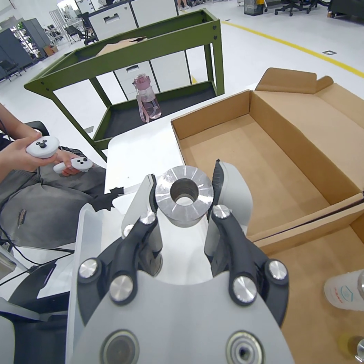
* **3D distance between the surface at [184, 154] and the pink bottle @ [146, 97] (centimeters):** 55
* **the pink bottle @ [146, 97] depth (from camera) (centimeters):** 79
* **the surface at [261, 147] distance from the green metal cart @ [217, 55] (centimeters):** 37
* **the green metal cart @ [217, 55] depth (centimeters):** 50
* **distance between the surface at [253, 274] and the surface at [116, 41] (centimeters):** 105
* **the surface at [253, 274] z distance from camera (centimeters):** 6
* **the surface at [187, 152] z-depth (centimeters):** 41
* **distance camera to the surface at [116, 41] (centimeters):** 75
